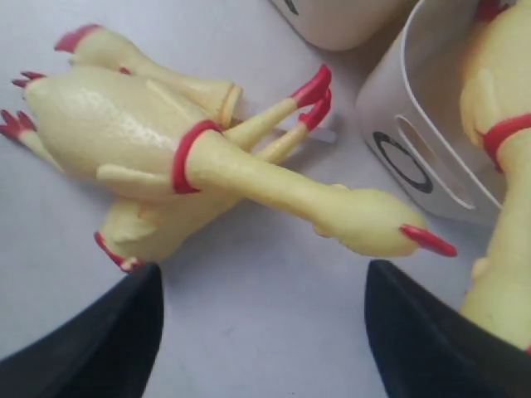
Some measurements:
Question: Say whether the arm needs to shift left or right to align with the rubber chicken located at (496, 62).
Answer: right

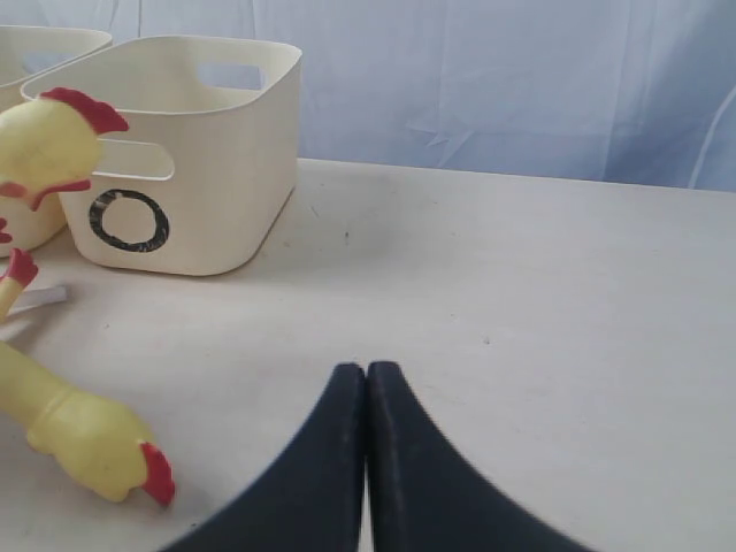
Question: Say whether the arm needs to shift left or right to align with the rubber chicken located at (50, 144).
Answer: left

